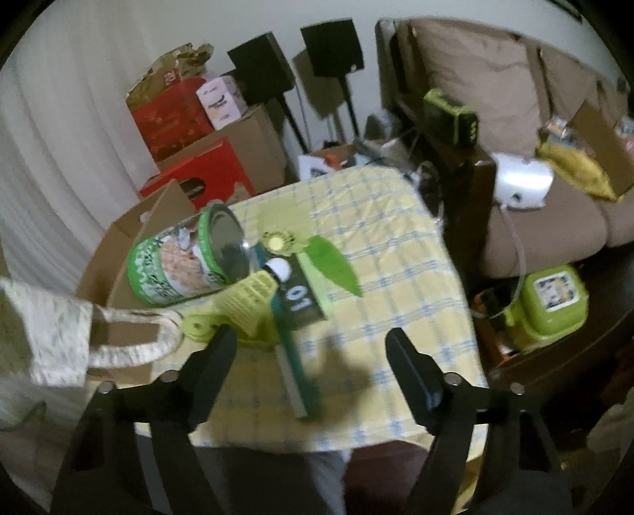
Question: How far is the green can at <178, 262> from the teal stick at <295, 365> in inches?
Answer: distance from the green can at <178, 262> to the teal stick at <295, 365> is roughly 6.4 in

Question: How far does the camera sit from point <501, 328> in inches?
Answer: Point <501, 328> has a depth from the camera of 22.4 in.

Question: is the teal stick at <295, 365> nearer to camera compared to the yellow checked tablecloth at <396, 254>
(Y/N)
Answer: Y

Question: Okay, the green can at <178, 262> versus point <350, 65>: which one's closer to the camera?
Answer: For the green can at <178, 262> versus point <350, 65>, closer to the camera is the green can at <178, 262>.

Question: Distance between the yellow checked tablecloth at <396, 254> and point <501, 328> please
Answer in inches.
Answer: Between the yellow checked tablecloth at <396, 254> and point <501, 328>, the distance is 24.6 in.

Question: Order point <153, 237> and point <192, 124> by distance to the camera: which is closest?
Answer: Between point <153, 237> and point <192, 124>, the one that comes first in depth is point <153, 237>.

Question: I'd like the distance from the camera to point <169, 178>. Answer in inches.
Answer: The range from the camera to point <169, 178> is 23.5 in.

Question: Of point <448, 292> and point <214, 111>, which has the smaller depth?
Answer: When point <448, 292> and point <214, 111> are compared by distance to the camera, the closer is point <448, 292>.

